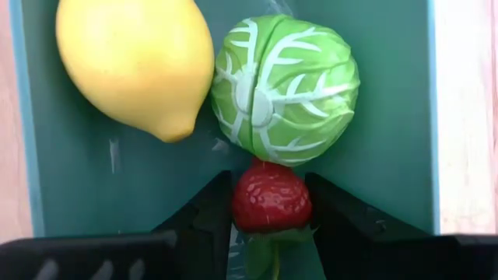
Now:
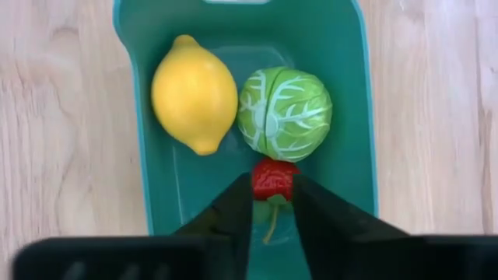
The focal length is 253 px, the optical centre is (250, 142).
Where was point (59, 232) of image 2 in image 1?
out of view
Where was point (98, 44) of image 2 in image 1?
out of view
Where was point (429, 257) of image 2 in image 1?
on the gripper
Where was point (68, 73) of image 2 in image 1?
out of view
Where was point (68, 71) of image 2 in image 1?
out of view
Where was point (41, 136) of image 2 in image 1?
out of view
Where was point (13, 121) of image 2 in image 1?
out of view
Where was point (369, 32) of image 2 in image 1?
out of view
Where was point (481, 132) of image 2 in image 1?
out of view
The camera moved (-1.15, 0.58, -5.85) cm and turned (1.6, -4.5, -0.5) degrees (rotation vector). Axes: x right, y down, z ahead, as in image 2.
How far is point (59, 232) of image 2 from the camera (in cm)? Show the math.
Same point in image 1: out of view, so can't triangulate
Depth by eye ≈ 13.8 cm
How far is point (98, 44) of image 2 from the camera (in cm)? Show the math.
Same point in image 1: out of view, so can't triangulate
Depth by eye ≈ 14.0 cm
